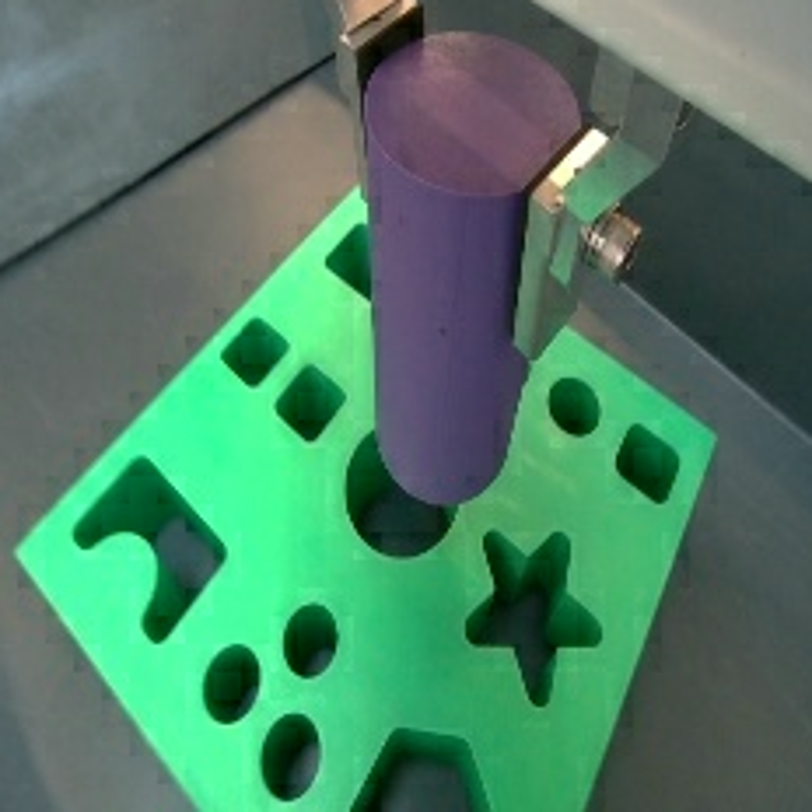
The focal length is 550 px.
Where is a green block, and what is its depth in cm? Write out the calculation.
Pixel: (278, 621)
Endpoints: (154, 399), (609, 730)
Size in the image = √((609 − 154)² + (730 − 399)²) = 563 px
Real size ≈ 23.1 cm
Distance = focal length × real size / size in the image = 550 × 23.1 / 563 = 22.6 cm
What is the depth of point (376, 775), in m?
0.210
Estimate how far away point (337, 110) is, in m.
0.460
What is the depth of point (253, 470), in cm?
25.1
